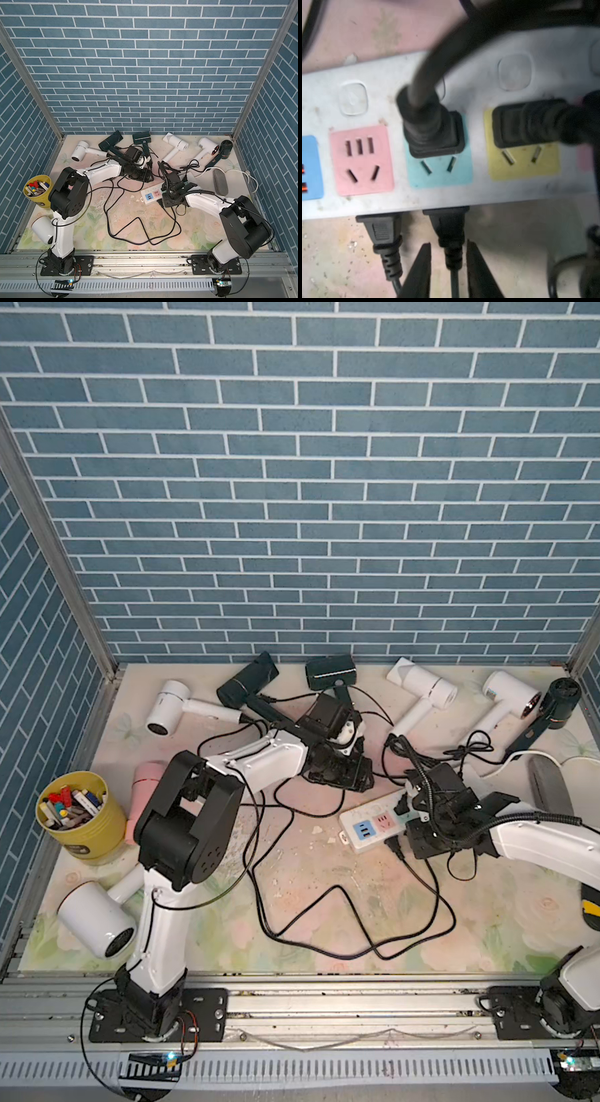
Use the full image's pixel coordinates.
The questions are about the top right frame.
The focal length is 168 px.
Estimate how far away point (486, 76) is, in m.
0.084
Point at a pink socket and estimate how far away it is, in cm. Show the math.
Pixel: (361, 160)
Edges: (333, 165), (391, 157)
Apparent size = sqrt((391 - 333)**2 + (165 - 157)**2) = 59 px
Actual size ~ 3.4 cm
Depth = focal length * actual size / apparent size = 168 * 3.4 / 59 = 9.7 cm
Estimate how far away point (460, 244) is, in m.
0.100
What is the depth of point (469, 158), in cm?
8.6
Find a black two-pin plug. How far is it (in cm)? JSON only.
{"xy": [447, 221], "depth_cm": 9.8}
